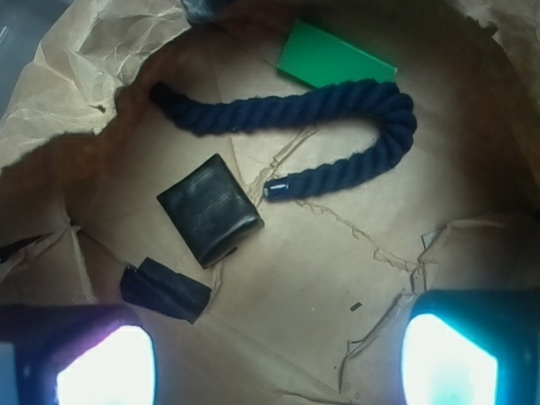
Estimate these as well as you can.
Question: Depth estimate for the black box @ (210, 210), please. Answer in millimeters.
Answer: 172

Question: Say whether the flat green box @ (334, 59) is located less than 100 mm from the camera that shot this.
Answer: no

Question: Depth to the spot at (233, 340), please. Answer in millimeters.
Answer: 198

